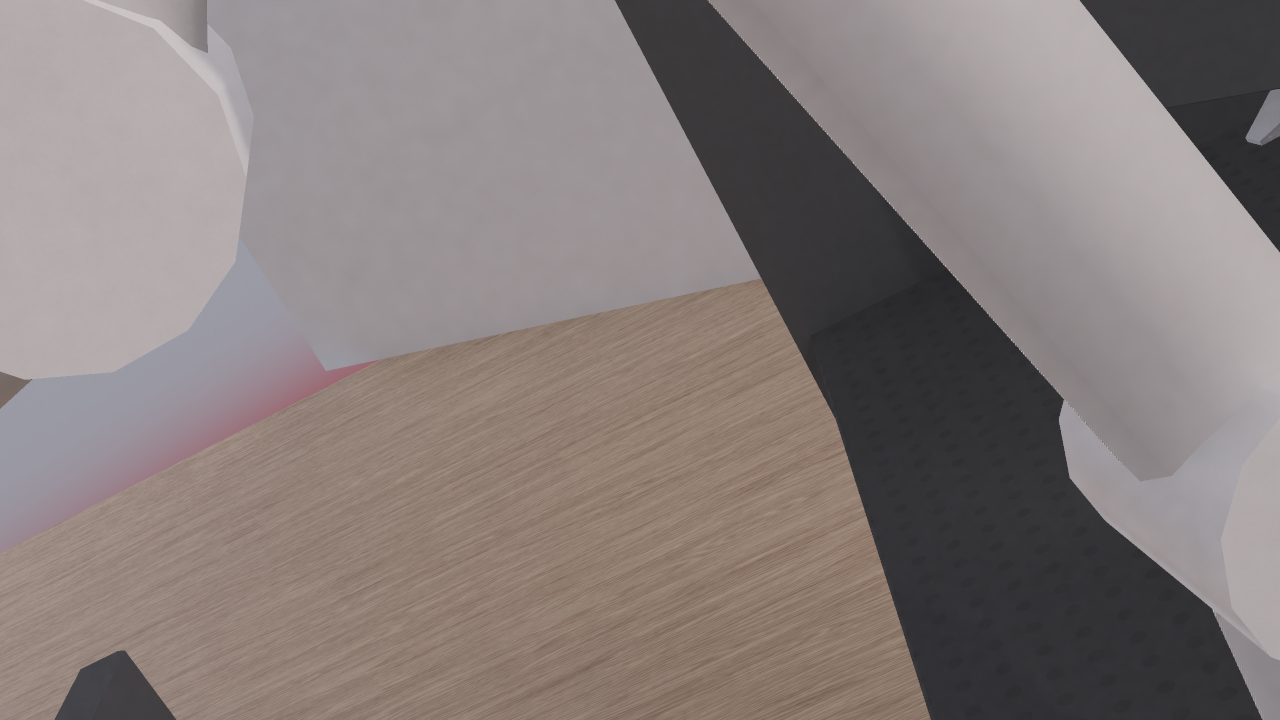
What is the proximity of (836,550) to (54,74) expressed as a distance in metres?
2.510

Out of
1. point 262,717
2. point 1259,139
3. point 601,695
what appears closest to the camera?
point 1259,139

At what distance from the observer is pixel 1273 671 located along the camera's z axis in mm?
424

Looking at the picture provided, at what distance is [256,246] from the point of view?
4.987 meters

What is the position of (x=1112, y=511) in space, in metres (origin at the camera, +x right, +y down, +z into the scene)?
(0.120, 0.038, 0.436)

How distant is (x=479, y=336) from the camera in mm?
4693

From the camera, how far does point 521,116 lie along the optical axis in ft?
13.550

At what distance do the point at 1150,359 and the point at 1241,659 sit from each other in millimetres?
104

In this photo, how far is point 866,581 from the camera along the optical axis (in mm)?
2652

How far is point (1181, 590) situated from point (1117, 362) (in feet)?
1.226

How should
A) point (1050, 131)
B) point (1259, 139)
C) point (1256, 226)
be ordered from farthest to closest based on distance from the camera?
point (1259, 139) → point (1256, 226) → point (1050, 131)

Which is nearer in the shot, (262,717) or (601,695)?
(601,695)

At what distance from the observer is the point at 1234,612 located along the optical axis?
383 mm

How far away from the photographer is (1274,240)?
94.4cm

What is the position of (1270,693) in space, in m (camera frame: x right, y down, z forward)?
(0.159, 0.084, 0.432)

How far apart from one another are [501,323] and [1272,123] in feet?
12.574

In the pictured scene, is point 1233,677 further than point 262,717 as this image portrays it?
No

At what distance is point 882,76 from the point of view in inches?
13.73

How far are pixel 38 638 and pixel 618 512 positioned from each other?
6.063ft

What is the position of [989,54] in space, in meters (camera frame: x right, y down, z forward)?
(0.071, -0.062, 0.347)

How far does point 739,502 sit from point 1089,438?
266.6cm

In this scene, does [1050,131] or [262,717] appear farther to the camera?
[262,717]

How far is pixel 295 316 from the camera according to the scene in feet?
16.687
